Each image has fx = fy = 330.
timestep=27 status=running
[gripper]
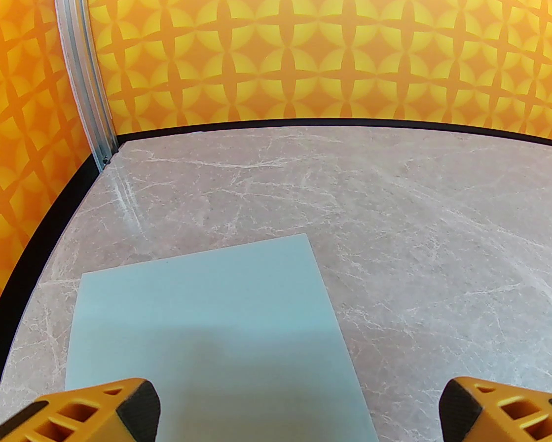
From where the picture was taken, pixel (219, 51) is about 36.9 cm away.
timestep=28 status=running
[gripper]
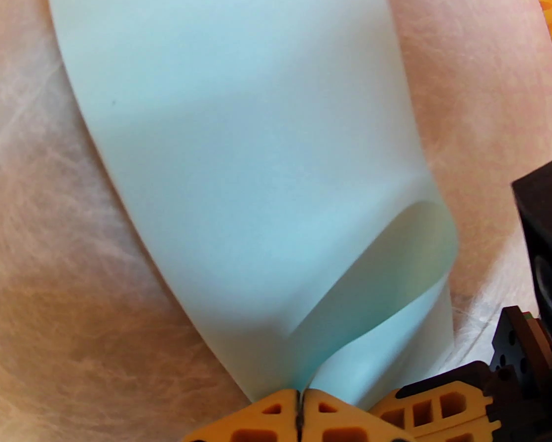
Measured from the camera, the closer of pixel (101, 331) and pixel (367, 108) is pixel (101, 331).
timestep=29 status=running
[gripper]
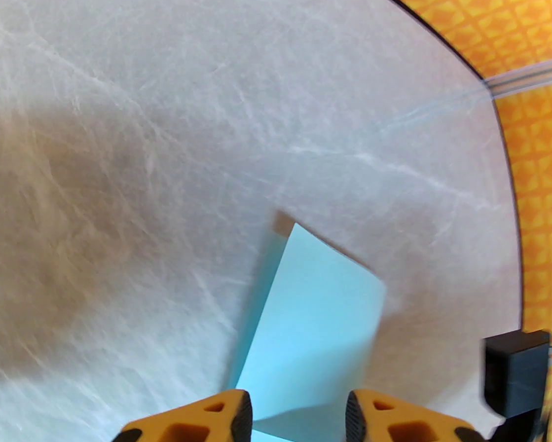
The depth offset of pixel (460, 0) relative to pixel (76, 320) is 21.5 cm.
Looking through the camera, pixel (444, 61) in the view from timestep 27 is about 35.9 cm away.
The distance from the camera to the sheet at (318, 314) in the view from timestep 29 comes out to 18.4 cm.
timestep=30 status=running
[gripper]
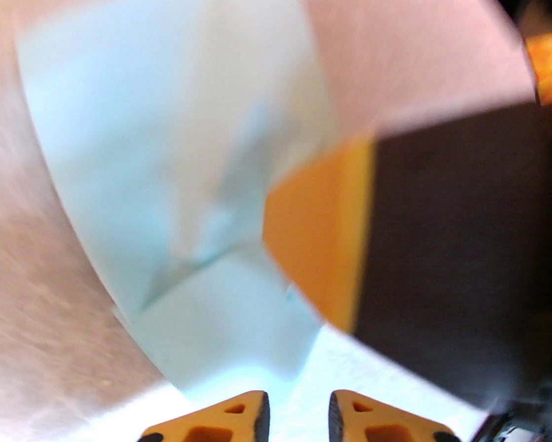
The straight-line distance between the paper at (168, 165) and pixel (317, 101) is 7.0 cm.
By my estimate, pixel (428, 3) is 18.9 cm from the camera.
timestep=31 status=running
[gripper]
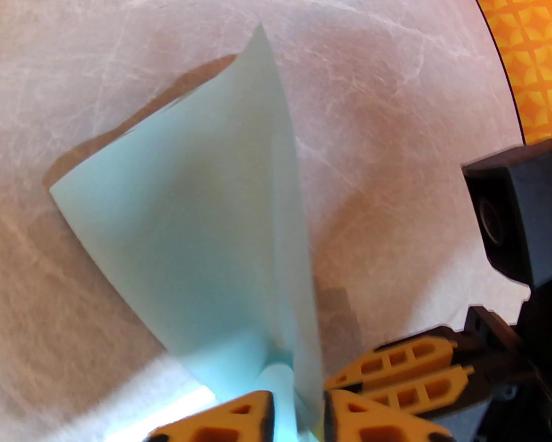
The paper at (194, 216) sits 11.5 cm from the camera.
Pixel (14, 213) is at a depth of 8.0 cm.
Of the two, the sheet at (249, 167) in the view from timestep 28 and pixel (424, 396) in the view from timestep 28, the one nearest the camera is the sheet at (249, 167) in the view from timestep 28.
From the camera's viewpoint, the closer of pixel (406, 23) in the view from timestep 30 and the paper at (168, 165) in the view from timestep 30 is the paper at (168, 165) in the view from timestep 30.
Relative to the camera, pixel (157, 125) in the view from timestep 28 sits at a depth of 6.4 cm.
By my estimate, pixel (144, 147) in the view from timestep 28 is 6.4 cm from the camera.
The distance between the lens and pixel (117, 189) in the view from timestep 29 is 13.1 cm.
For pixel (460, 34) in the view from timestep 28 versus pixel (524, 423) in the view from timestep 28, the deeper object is pixel (460, 34) in the view from timestep 28.
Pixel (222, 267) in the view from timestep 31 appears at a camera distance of 12.0 cm.
